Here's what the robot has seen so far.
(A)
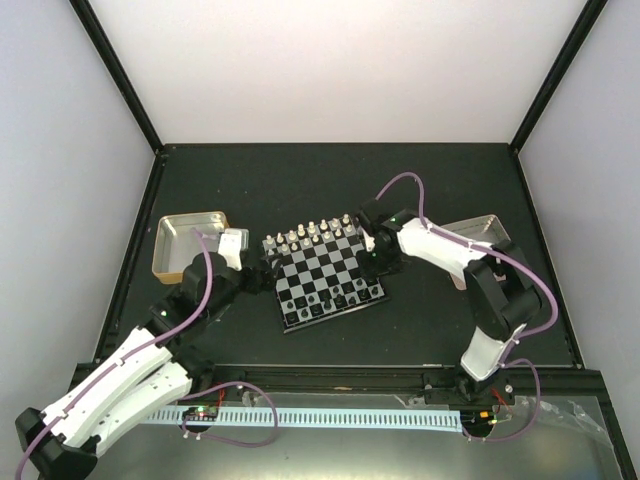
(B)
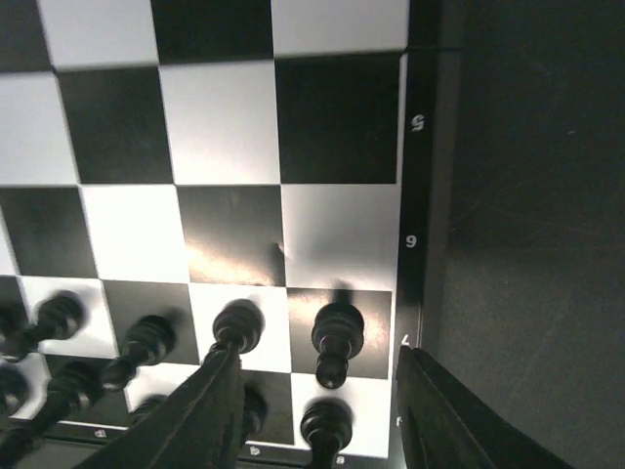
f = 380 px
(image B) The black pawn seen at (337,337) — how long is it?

About 1.1 inches.

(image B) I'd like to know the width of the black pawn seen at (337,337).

About 0.6 inches.

